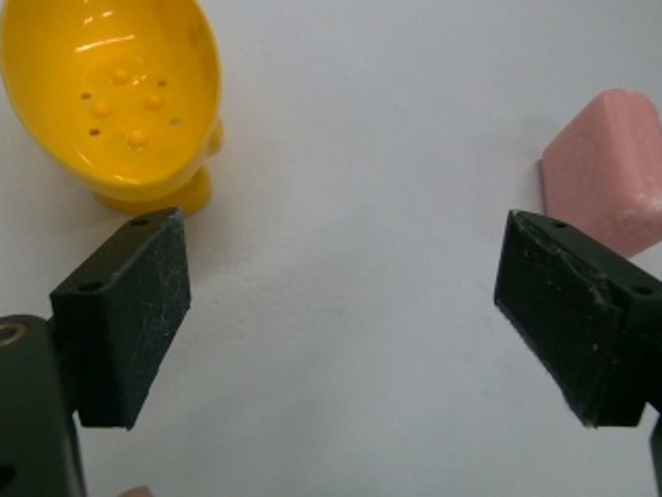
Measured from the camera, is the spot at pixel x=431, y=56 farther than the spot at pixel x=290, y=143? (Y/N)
Y
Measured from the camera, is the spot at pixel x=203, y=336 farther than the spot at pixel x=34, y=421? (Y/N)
Y
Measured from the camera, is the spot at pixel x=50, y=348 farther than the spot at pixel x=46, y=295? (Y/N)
N
